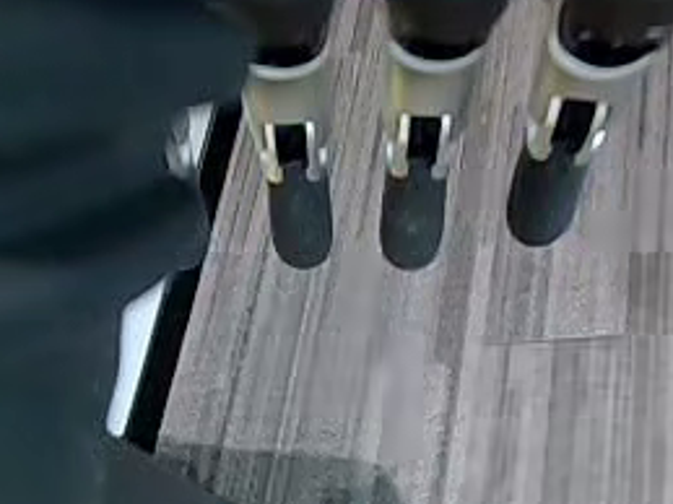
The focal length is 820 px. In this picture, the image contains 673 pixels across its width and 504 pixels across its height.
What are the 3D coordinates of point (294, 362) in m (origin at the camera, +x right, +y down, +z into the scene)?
(-0.045, 0.122, 0.907)

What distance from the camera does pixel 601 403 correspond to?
733 millimetres

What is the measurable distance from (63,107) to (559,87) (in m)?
0.107

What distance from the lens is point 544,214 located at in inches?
7.16

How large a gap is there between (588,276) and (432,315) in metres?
0.151

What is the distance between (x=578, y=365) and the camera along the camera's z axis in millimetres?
761

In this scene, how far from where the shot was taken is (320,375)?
0.882 m

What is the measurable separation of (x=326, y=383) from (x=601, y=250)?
29.8 cm

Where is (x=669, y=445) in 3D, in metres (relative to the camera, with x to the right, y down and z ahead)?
(0.276, 0.162, 0.690)

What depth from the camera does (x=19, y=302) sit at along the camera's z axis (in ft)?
0.165

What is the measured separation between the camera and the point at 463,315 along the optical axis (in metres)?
0.840

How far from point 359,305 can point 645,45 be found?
79.3 centimetres

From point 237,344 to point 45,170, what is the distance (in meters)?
0.925

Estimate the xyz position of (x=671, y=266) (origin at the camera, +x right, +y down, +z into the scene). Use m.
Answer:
(0.299, 0.017, 0.778)

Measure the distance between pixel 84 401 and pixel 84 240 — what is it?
13mm

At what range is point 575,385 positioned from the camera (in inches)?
29.56

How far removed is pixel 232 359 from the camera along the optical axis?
3.127 ft

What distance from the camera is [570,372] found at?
761 mm
